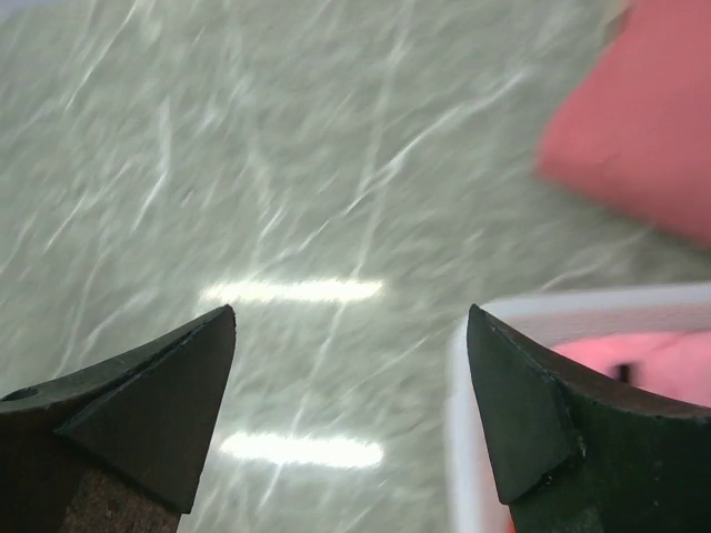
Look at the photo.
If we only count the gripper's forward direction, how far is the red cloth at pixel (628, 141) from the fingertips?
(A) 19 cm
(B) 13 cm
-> (A) 19 cm
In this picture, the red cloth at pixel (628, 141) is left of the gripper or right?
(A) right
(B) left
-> (A) right
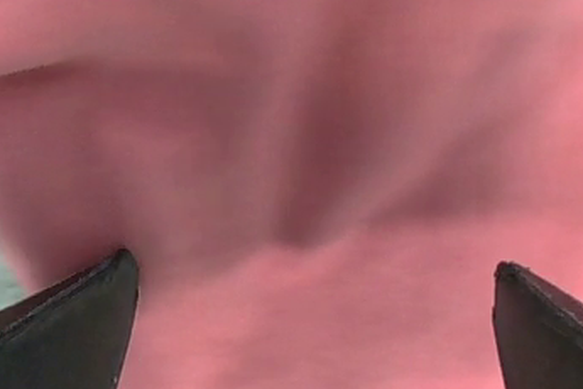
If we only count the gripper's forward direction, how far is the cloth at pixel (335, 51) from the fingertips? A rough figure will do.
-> 3 cm.
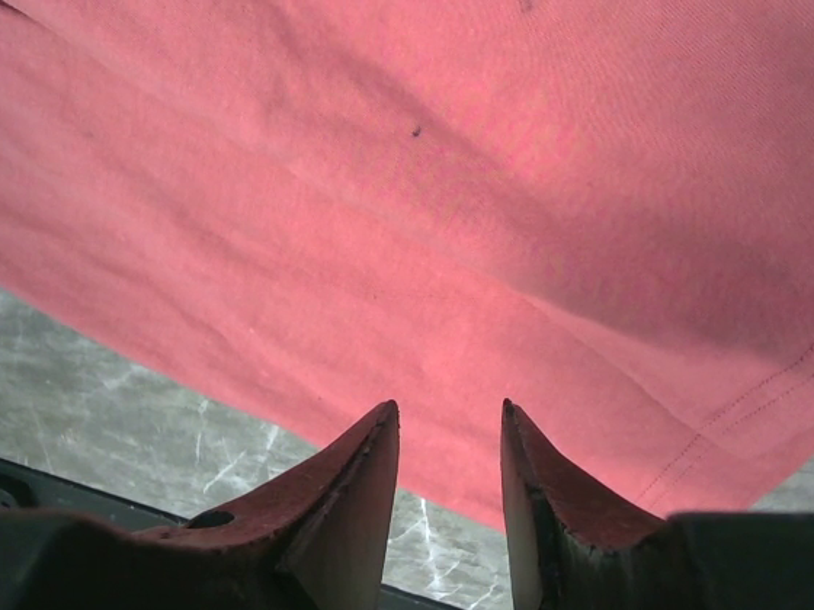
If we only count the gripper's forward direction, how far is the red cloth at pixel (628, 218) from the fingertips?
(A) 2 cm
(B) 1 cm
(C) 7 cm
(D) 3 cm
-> (C) 7 cm
